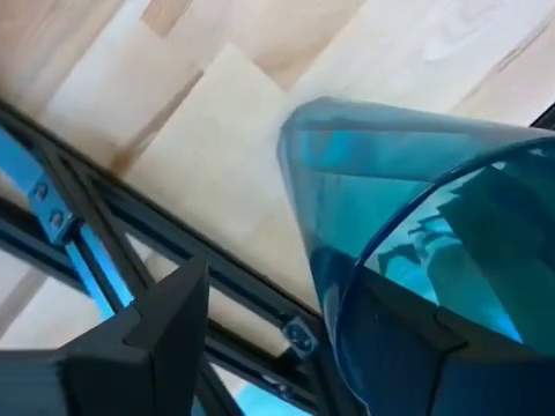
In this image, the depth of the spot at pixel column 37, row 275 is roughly 25 centimeters.
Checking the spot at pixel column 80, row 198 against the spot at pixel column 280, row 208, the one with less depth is the spot at pixel column 80, row 198.
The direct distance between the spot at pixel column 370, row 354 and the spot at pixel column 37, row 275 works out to 25 centimeters.
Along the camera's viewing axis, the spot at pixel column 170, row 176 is 24 centimeters out.
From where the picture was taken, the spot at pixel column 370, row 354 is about 8 centimeters away.
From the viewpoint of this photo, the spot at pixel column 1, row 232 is 22 centimeters away.
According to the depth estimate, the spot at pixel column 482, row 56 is 24 centimeters from the camera.
